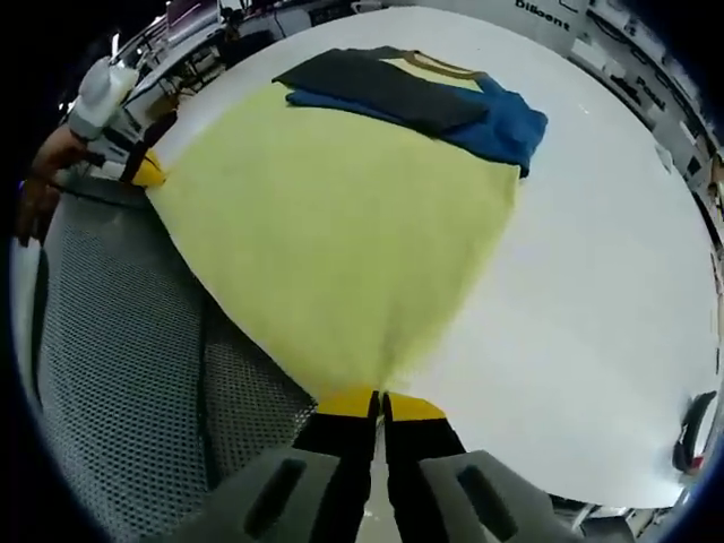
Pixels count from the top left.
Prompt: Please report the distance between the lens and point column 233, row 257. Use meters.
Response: Point column 233, row 257 has a depth from the camera of 0.157 meters.

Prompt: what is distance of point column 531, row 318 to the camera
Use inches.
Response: In camera coordinates, point column 531, row 318 has a depth of 5.8 inches.

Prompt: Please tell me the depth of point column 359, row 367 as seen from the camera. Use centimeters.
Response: Point column 359, row 367 lies at roughly 12.6 centimeters from the camera.

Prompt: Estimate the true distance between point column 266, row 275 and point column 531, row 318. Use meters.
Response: Point column 531, row 318 lies at a distance from point column 266, row 275 of about 0.191 meters.

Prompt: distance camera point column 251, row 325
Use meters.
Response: From where the picture was taken, point column 251, row 325 is about 0.138 meters away.

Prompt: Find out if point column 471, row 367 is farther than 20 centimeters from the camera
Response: no

